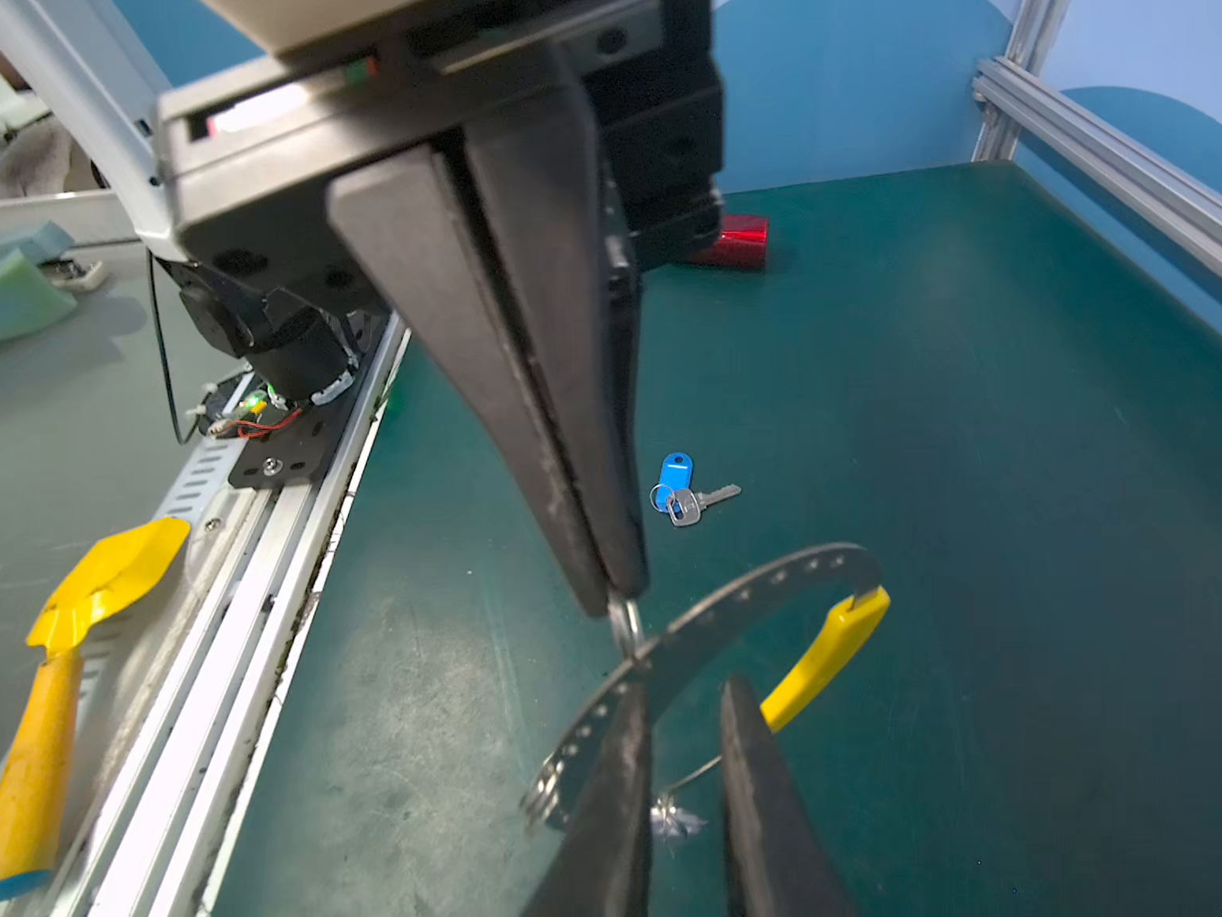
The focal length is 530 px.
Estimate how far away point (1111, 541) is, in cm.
34.0
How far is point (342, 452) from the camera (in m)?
0.43
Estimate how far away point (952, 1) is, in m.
0.60
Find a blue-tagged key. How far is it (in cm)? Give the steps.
Location: (674, 480)
Edges: (661, 511), (684, 453)
Apparent size = √((684 − 661)² + (511 − 453)²) = 62 px
Physical size ≈ 4.7 cm
Depth = focal length × physical size / apparent size = 530 × 4.7 / 62 = 40.2 cm
